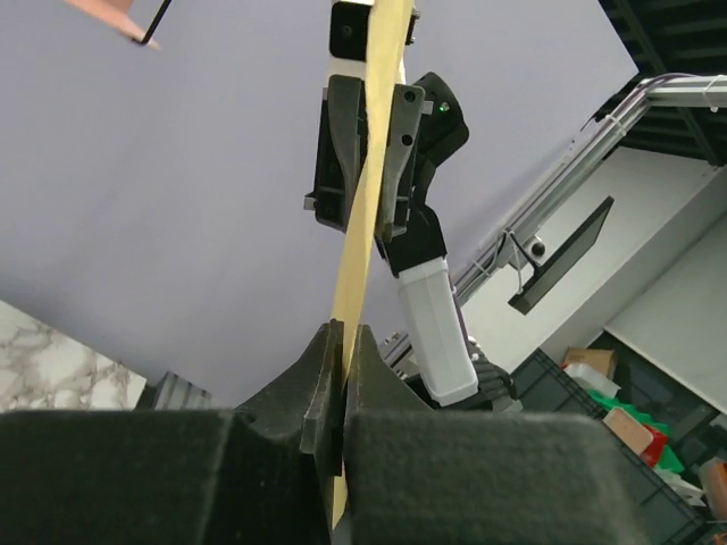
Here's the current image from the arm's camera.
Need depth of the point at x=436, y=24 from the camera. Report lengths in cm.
Depth: 64.3 cm.
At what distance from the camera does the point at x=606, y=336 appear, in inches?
Estimated at 115.1 in.
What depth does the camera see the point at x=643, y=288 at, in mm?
Approximately 2888 mm.
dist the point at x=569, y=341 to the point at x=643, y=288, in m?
Approximately 0.587 m.
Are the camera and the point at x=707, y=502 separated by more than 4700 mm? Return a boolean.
false
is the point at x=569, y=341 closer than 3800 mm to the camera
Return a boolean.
true
